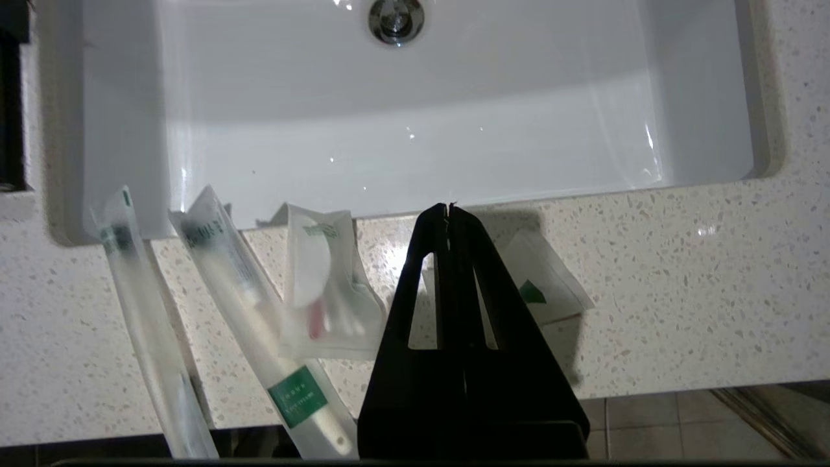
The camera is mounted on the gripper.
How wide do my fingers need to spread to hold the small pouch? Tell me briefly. 55 mm, roughly.
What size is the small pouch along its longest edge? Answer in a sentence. It comes to about 94 mm.
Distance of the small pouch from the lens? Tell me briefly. Looks like 261 mm.
